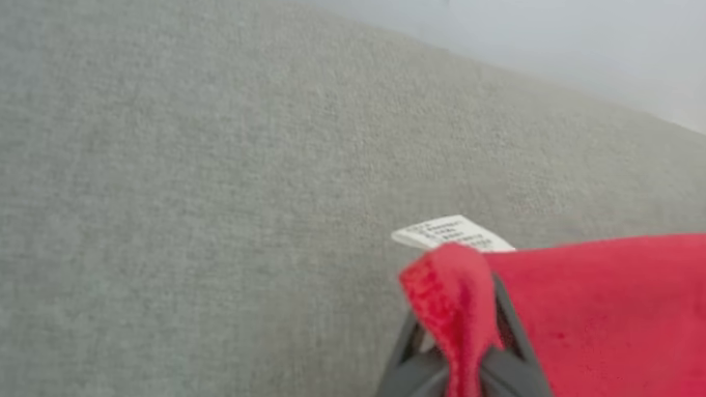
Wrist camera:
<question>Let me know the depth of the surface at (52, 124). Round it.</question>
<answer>The depth is 17 cm.</answer>
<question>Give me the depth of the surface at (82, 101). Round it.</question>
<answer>Its depth is about 18 cm.</answer>
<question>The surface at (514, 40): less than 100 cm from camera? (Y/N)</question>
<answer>Y.</answer>
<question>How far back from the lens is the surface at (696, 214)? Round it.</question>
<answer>26 cm, roughly.</answer>
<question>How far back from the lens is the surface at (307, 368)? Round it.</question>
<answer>Around 14 cm.</answer>
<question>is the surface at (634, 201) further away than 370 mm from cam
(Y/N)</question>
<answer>N.</answer>
